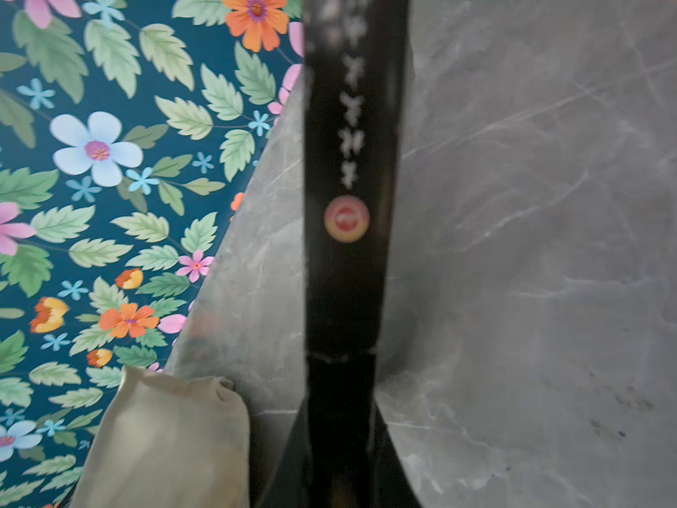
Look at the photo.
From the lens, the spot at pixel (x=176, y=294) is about 0.49 m away.
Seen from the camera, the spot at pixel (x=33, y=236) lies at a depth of 0.34 m.
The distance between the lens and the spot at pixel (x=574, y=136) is 0.17 m.
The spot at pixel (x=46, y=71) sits 0.28 m from the camera.
